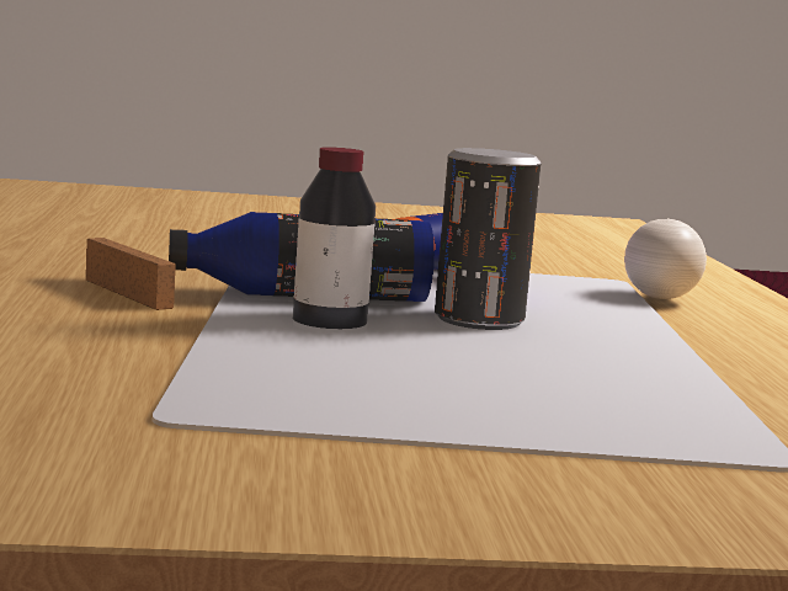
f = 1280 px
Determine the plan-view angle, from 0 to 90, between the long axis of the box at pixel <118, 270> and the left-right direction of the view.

~50 deg

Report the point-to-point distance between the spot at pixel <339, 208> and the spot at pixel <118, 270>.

~0.186 metres

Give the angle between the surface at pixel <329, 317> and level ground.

~90 deg

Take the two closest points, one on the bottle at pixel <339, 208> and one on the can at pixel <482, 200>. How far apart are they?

~0.054 metres

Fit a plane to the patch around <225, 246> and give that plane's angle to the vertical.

~19 deg

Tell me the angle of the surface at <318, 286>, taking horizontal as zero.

~90 deg

